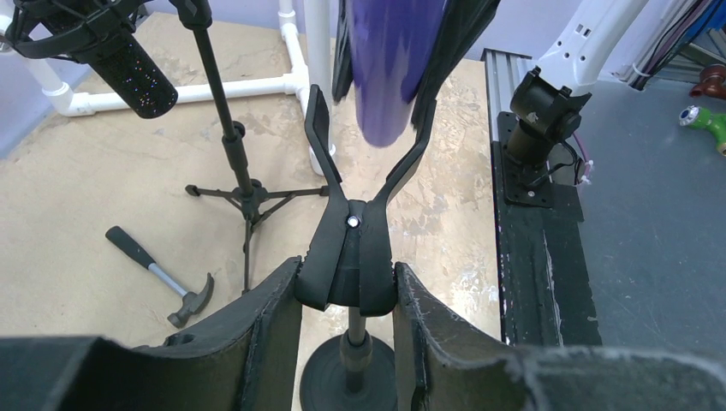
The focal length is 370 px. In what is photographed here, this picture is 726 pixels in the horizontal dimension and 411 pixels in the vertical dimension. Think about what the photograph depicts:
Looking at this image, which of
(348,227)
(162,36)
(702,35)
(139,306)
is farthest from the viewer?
(702,35)

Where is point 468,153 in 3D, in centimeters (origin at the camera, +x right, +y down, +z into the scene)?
(16.1, -8.9, 59.3)

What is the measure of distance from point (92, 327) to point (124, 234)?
112 mm

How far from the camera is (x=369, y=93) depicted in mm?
162

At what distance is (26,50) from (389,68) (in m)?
0.244

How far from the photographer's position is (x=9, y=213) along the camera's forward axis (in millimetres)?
467

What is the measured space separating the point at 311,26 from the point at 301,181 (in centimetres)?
22.5

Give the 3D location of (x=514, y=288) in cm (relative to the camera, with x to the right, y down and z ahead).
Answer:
(18.2, 10.0, 45.7)

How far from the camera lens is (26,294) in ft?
1.345

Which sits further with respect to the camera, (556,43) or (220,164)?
(220,164)

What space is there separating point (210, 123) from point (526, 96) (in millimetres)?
476

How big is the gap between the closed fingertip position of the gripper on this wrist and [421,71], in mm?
87

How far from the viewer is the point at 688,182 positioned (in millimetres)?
581

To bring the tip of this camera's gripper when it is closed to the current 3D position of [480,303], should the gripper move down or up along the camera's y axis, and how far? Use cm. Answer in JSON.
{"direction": "down", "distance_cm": 9.1}

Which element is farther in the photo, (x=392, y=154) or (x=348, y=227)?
(x=392, y=154)

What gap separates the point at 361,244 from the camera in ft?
0.431

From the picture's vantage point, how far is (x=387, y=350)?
1.301ft

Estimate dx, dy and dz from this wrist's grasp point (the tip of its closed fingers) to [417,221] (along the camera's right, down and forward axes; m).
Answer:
(0.075, -0.007, 0.360)

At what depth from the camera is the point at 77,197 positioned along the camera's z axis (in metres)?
0.488

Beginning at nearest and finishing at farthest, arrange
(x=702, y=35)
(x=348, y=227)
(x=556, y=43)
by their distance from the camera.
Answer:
(x=348, y=227), (x=556, y=43), (x=702, y=35)

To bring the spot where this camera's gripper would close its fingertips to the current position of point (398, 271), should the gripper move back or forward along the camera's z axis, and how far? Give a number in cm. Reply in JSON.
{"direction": "back", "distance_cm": 1.9}

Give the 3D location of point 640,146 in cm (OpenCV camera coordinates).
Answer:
(46.6, -10.6, 62.4)

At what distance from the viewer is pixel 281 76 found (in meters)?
0.672

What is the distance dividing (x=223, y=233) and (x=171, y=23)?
0.541 meters

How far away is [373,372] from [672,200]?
52.6cm

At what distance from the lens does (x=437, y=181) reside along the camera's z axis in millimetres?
553
